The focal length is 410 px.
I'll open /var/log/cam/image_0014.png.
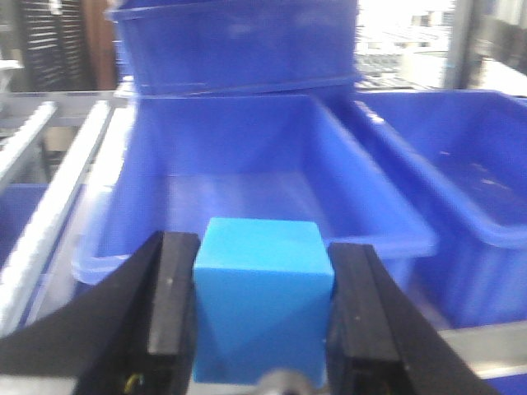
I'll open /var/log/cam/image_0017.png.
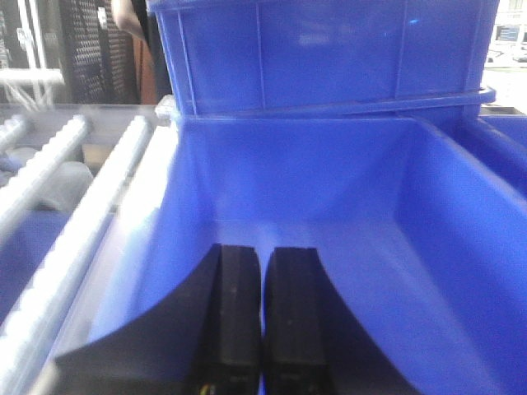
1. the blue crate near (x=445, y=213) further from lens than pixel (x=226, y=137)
No
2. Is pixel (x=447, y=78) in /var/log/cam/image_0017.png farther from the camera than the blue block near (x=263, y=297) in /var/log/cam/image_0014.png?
Yes
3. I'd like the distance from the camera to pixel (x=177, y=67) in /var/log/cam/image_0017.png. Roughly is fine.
547 mm
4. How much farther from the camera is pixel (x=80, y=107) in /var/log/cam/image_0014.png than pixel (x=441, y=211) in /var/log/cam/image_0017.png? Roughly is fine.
690 mm
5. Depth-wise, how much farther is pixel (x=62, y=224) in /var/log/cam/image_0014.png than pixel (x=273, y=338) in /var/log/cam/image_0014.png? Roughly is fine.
603 mm
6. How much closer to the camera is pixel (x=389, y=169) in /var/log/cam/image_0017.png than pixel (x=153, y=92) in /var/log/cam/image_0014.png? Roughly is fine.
181 mm
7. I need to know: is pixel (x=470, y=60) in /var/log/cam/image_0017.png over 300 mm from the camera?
Yes
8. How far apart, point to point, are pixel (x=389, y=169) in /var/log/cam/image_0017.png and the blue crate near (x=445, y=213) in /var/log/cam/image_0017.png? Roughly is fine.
127 mm
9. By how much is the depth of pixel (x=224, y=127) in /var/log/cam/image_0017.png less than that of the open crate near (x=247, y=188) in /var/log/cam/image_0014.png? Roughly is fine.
248 mm
